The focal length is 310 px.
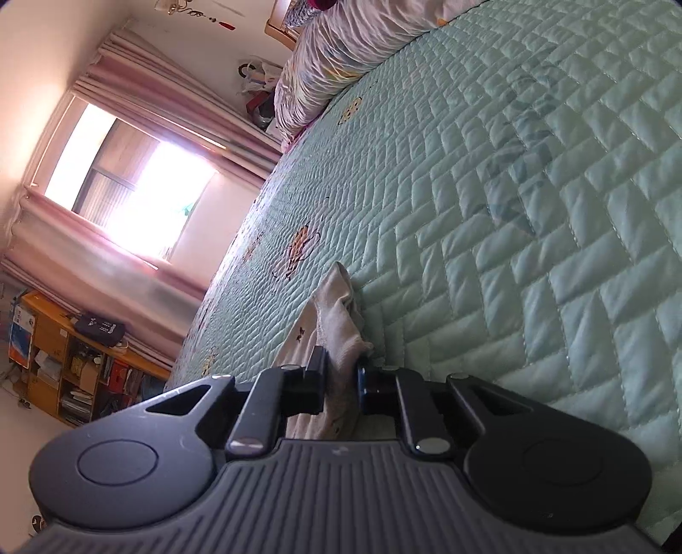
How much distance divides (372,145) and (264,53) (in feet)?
7.557

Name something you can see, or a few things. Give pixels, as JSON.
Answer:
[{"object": "bright window", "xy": [128, 192]}, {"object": "trousers", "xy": [337, 324]}, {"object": "cluttered wooden shelf", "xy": [56, 362]}]

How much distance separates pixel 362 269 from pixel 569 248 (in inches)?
5.48

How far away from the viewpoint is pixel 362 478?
4.8 cm

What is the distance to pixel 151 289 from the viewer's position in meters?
2.244

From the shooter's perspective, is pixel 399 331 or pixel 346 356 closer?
pixel 346 356

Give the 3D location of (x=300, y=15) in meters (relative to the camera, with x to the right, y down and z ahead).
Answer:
(-0.103, -0.664, 0.601)

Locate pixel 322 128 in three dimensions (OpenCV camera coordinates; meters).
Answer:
(-0.046, -0.379, 0.752)

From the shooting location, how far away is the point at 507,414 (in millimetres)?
69

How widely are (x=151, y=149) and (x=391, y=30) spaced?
123.31 inches

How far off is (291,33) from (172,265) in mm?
1894

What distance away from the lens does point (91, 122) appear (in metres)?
2.054

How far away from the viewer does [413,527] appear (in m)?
0.035

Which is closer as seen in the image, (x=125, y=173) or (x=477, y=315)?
(x=477, y=315)

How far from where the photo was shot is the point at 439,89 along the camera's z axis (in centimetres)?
24.2

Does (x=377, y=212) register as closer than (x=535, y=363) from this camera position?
No

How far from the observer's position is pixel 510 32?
6.86 inches

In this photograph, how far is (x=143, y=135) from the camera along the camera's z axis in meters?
2.587
